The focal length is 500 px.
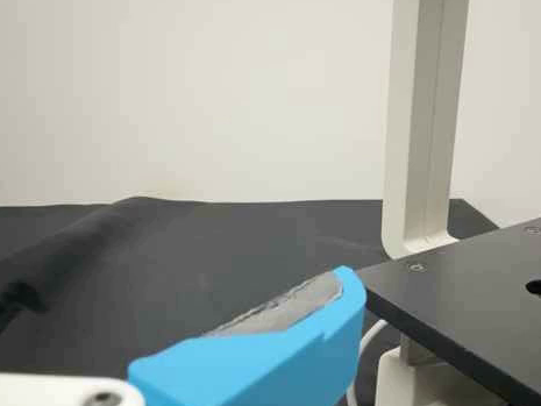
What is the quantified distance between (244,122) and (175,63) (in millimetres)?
177

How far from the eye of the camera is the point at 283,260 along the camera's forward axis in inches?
31.92

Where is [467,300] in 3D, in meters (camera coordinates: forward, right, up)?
(0.252, 0.099, -0.049)

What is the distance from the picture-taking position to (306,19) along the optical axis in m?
0.969

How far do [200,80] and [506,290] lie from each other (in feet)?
2.812

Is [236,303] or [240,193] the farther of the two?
[240,193]

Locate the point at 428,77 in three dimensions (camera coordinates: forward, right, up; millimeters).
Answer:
(322, 101, 80)

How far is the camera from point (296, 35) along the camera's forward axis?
0.980 meters

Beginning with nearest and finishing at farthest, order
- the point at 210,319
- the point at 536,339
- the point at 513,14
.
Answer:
the point at 536,339 < the point at 210,319 < the point at 513,14

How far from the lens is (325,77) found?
39.37 inches

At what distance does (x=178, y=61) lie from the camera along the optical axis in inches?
40.03

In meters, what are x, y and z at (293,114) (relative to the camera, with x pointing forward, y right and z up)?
(1.028, 0.047, 0.179)

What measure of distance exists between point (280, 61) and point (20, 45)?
0.515 metres

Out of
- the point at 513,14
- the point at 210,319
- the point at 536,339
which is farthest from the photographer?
the point at 513,14

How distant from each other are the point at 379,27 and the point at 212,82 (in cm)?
34.0

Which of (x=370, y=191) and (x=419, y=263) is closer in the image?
(x=419, y=263)

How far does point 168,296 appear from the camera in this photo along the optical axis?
0.708 m

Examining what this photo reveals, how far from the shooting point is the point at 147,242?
2.948 ft

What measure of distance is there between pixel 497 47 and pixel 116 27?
28.11 inches

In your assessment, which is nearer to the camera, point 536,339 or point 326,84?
point 536,339

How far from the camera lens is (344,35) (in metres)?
0.973

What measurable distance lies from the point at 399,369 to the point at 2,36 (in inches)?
40.66

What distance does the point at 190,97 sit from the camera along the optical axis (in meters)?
1.037
